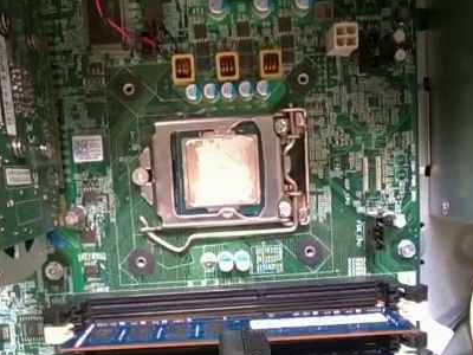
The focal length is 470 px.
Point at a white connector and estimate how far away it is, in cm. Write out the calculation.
Position in the image: (342, 38)
Opposite edges: (342, 23), (342, 56)
Size in pixels = 56 - 23 = 33 px
Actual size: about 1.3 cm
Distance from the camera = focal length * actual size / size in pixels = 470 * 1.3 / 33 = 18.5 cm
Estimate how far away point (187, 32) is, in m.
0.197
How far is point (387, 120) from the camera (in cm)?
20.2
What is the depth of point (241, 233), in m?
0.204
